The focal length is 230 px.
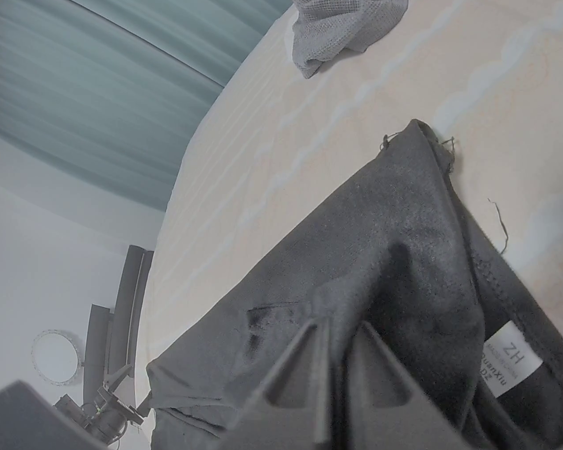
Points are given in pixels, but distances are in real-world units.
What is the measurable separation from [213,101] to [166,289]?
1372mm

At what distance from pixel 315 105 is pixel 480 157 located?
172 mm

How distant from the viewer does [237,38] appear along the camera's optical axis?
110.5 cm

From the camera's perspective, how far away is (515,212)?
0.060 m

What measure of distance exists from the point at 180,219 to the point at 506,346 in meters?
0.688

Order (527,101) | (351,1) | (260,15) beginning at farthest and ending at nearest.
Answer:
(260,15), (351,1), (527,101)

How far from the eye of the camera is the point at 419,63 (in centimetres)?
11.6

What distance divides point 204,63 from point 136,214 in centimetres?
186.1

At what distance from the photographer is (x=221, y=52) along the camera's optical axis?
46.46 inches

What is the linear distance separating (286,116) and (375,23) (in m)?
0.143

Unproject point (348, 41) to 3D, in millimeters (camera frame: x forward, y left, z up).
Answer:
(166, -55, 169)

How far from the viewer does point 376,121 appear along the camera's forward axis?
5.33 inches

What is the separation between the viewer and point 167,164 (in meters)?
1.998

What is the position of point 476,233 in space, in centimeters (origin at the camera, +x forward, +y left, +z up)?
(7.1, -7.7, -0.5)

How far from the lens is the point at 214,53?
1.182 meters

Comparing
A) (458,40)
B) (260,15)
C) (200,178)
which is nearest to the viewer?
(458,40)

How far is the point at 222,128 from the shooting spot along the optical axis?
586 millimetres

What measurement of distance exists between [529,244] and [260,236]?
0.196 meters

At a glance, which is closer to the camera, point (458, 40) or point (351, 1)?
point (458, 40)

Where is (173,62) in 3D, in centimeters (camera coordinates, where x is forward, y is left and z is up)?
(122.5, 74.1, 99.8)

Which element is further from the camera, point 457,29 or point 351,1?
point 351,1

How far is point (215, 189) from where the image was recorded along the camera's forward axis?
411 mm
